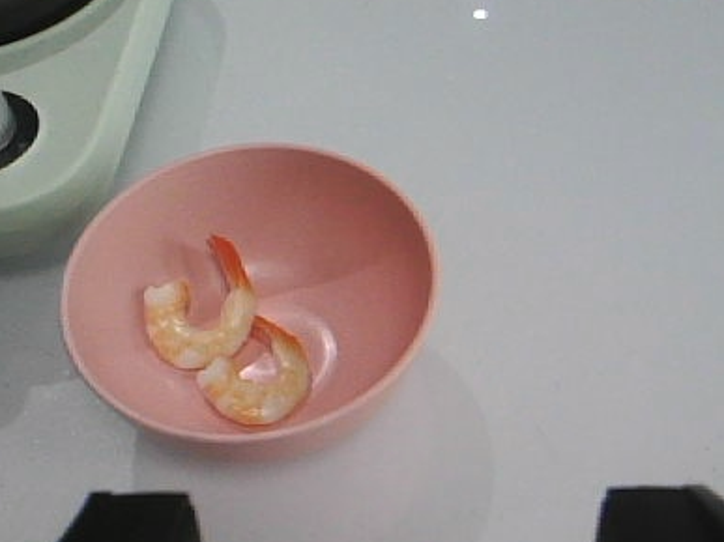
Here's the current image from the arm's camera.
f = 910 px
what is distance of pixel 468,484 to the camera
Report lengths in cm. 34.0 centimetres
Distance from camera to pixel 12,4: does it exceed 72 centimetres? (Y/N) N
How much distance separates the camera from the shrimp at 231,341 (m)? 0.368 metres
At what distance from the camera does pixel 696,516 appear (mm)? 99 millimetres
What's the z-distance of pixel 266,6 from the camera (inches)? 20.9 inches
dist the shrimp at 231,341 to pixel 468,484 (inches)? 4.3 inches
